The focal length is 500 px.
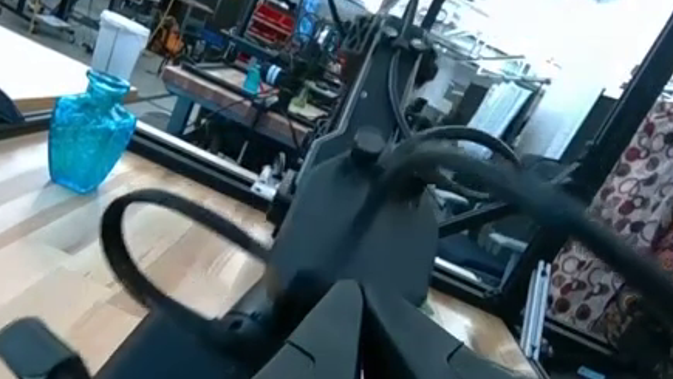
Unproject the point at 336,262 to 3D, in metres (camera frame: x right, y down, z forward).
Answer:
(0.000, 0.028, 0.189)

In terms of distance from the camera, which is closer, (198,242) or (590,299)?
(198,242)

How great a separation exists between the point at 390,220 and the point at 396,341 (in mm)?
132

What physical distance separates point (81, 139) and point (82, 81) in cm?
55.8

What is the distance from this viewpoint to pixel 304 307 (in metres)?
0.198

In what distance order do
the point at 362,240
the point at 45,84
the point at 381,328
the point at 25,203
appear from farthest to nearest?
the point at 45,84 → the point at 25,203 → the point at 362,240 → the point at 381,328

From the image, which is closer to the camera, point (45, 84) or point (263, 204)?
point (263, 204)

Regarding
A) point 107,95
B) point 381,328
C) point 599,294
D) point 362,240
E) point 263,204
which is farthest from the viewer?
point 599,294

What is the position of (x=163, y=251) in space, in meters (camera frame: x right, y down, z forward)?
(-0.179, 0.064, 0.508)

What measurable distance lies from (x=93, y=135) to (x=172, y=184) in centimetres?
17.9

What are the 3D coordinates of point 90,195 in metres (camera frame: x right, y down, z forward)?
(-0.275, 0.007, 0.549)

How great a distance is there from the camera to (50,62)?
100.7 centimetres

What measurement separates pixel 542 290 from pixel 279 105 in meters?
1.279

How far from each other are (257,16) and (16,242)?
3.441 m

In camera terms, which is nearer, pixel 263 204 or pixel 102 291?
pixel 102 291

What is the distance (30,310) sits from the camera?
13.44 inches

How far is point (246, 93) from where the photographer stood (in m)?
1.840

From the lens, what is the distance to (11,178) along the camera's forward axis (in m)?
0.503

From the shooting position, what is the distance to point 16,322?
0.705 feet

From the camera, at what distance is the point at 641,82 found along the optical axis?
71.6 cm

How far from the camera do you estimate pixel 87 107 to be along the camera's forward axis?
1.706 feet

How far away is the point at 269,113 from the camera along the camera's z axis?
1723 millimetres

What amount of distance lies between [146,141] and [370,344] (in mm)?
737
